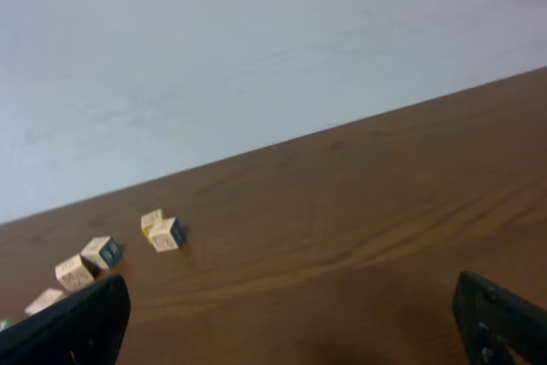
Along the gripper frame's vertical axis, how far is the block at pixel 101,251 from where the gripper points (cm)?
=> 18 cm down.
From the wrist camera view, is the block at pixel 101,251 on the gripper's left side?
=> Yep.
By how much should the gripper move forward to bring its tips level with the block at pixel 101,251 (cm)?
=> 27 cm.
